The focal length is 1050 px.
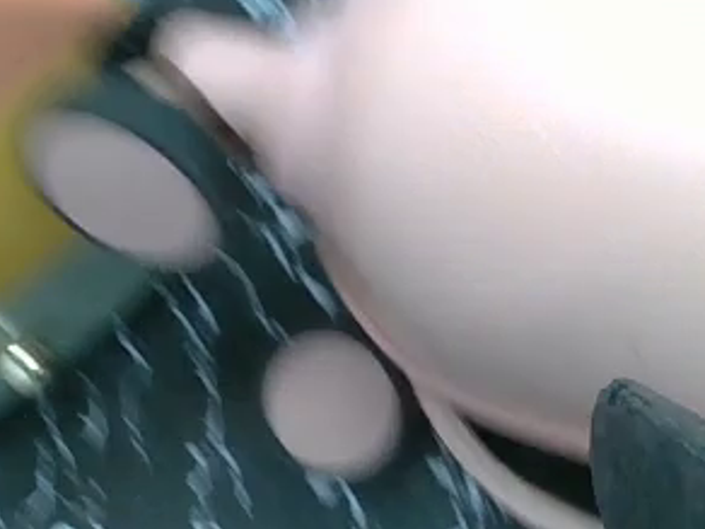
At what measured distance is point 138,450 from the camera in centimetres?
42.0

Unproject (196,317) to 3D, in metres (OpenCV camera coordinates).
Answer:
(-0.065, 0.022, 0.428)

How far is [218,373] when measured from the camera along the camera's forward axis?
0.42 m

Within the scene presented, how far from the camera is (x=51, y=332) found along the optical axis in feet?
1.24

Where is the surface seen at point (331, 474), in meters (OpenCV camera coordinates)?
(-0.008, 0.081, 0.403)

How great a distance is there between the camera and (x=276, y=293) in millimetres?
424

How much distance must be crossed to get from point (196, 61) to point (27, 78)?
0.06 m

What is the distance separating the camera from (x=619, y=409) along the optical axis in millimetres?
140

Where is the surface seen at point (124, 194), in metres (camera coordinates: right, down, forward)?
(-0.054, -0.016, 0.242)

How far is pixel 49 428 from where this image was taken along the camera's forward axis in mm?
430

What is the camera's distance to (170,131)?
227mm

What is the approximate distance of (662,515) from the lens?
12.3 cm

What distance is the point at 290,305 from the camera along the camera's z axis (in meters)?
0.42
